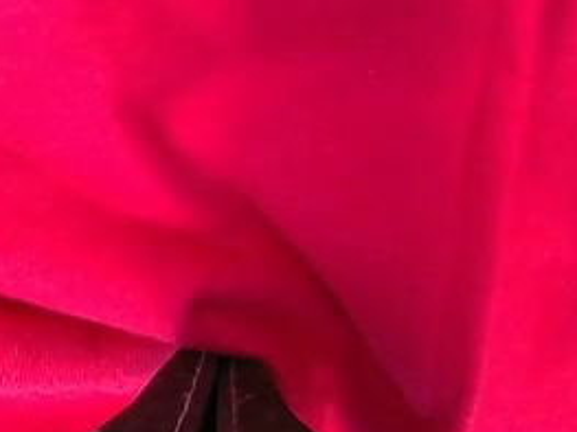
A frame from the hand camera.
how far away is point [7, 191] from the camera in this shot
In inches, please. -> 5.2 in
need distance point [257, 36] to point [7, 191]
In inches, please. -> 1.8 in
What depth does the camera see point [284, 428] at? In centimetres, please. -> 9.9 cm
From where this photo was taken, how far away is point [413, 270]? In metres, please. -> 0.130 m
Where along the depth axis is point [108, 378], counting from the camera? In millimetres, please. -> 142 mm
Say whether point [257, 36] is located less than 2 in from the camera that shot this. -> no
